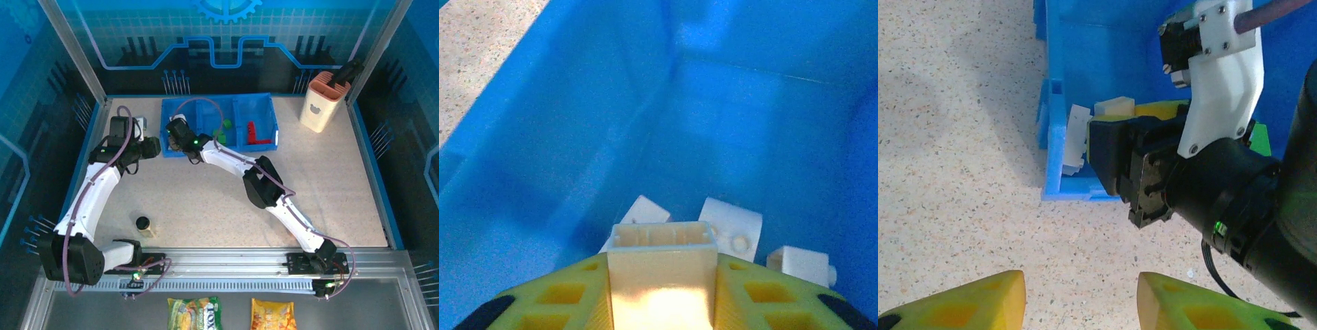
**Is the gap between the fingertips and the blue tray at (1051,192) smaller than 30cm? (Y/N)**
Y.

